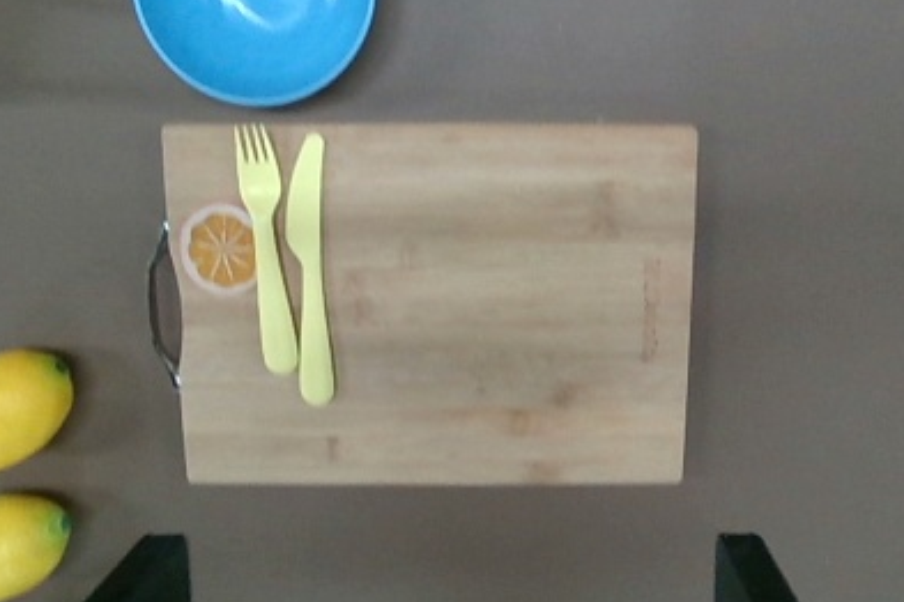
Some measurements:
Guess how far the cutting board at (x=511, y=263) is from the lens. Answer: Somewhere near 56.5cm.
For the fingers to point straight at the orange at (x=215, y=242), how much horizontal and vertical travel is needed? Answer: Approximately 17.6cm to the left and 1.1cm up.
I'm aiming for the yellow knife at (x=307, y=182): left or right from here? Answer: Left, as far as I can tell.
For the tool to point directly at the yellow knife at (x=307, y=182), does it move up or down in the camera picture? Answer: It's up.
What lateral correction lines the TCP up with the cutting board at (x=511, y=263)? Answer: It's 1.0cm to the right.
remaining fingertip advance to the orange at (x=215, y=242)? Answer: Something like 39.6cm.
